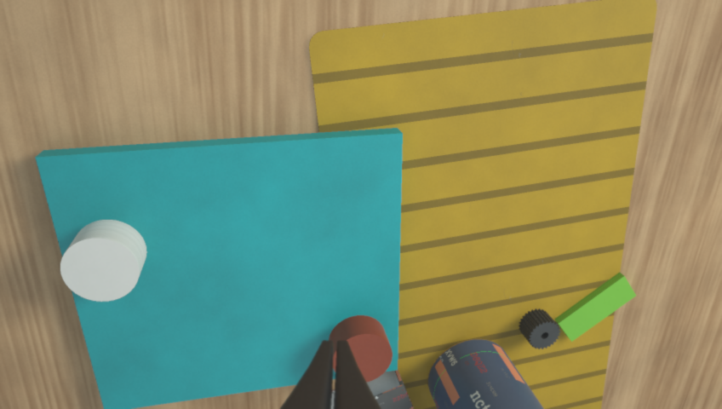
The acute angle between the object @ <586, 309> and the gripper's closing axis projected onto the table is 38°.
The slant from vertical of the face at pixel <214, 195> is 90°.
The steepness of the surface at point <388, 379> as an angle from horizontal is 90°.
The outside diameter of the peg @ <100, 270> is 1.5 inches.
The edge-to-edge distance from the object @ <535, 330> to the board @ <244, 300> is 3.9 inches.
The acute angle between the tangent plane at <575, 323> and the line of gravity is 90°.
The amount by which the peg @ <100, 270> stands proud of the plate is 0.9 inches.
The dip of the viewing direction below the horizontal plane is 64°.
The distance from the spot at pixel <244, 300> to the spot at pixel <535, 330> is 8.3 inches.
